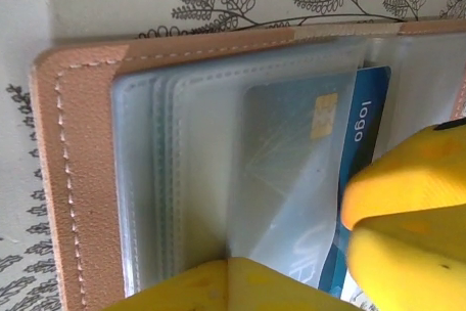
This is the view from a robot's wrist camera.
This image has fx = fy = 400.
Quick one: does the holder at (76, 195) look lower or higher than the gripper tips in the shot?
Higher.
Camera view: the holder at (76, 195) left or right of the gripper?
Left.
